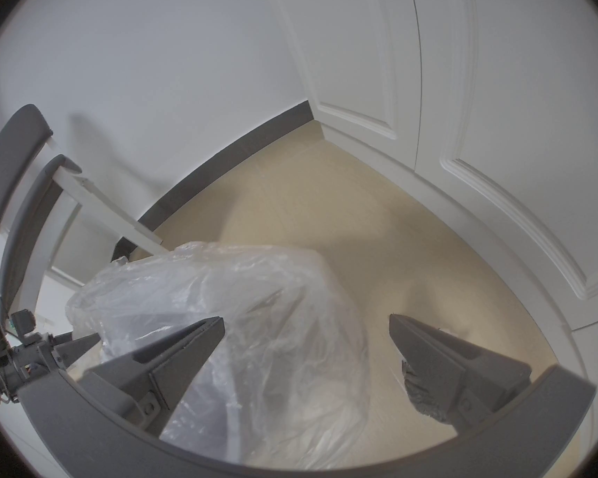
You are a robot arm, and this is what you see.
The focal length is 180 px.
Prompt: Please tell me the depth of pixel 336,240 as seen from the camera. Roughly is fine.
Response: The camera is 38 centimetres from pixel 336,240.

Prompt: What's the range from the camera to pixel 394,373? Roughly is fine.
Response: Depth: 23 centimetres.

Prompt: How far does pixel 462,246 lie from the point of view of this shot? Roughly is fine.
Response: 27 centimetres, roughly.

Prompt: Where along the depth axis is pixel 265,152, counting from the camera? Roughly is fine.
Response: Close to 69 centimetres.

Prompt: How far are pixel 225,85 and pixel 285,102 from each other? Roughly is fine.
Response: About 24 centimetres apart.

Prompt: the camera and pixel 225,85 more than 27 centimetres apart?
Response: yes

